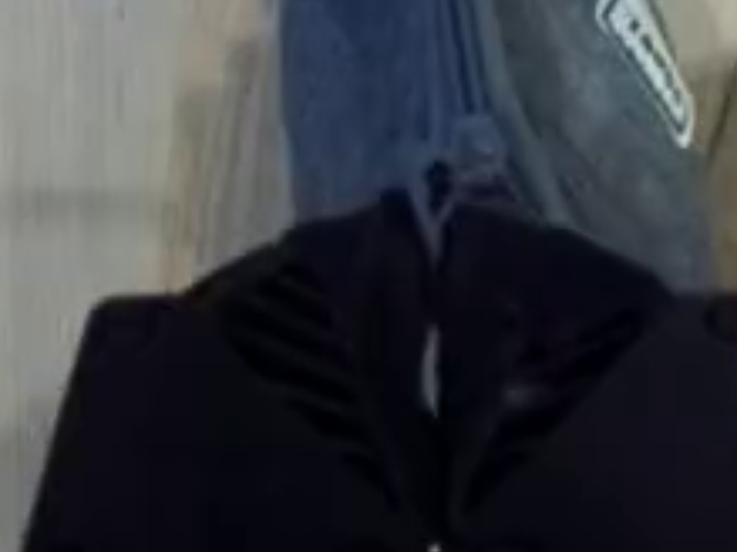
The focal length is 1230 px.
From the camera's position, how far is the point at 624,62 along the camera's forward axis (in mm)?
218

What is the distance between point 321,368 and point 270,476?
2.4 centimetres

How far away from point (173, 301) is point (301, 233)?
0.024m

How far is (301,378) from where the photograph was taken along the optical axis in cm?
16.3

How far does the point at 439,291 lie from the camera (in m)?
0.181

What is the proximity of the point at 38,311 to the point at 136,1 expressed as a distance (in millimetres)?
89

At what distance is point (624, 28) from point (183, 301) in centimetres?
10.1

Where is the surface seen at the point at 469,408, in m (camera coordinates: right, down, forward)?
(0.013, 0.017, 0.164)

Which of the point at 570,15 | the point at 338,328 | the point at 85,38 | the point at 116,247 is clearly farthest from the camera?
the point at 116,247

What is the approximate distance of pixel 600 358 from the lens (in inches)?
6.47

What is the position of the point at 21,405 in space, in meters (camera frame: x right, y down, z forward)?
(-0.092, 0.034, 0.339)

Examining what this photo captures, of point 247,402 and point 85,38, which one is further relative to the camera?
point 85,38

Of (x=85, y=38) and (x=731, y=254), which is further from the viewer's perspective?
(x=731, y=254)

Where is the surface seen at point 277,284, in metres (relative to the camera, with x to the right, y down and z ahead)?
(-0.013, 0.001, 0.175)

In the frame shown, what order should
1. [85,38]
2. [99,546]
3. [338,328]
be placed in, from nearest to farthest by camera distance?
[99,546]
[338,328]
[85,38]

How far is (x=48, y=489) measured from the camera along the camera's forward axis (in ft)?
0.472

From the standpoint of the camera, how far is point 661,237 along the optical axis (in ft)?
0.696

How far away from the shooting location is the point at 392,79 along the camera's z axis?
0.706 ft

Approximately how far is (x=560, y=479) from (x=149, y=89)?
0.187 m

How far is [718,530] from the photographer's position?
0.131 m

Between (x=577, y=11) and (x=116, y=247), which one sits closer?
(x=577, y=11)

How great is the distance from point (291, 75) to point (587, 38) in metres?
0.073

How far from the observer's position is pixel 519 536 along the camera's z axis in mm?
130
